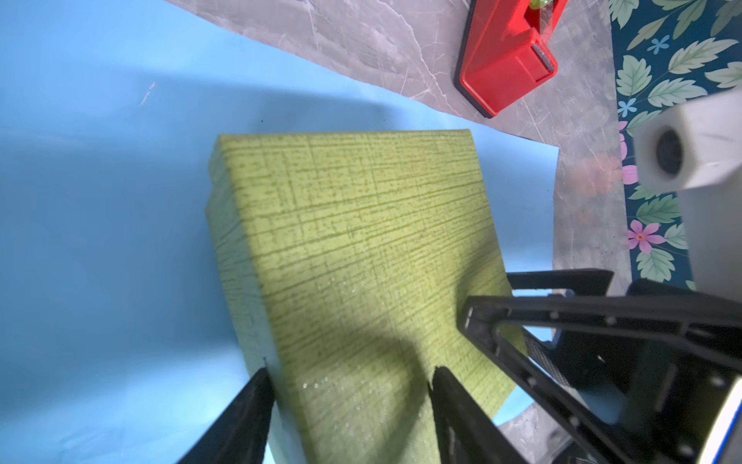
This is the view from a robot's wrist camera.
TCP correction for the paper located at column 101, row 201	left: 11.7 cm and up: 4.6 cm
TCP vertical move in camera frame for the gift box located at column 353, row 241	up
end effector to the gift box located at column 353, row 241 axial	1.7 cm
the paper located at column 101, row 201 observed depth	12.0 cm
